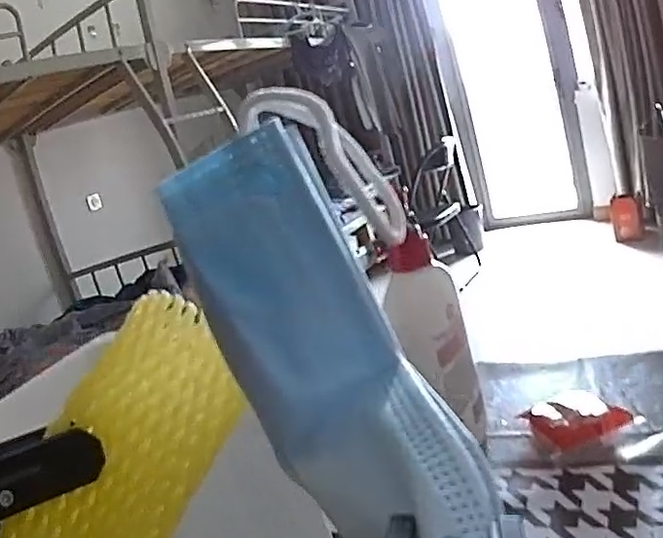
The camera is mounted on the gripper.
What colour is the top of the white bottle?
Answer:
The top of the white bottle is red.
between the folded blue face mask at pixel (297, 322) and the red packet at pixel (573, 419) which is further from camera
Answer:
the red packet
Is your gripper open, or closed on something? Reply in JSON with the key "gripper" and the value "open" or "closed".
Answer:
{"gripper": "closed"}
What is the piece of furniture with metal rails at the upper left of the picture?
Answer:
It is a metal-framed bunk bed.
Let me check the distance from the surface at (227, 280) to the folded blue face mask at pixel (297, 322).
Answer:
approximately 0.7 inches
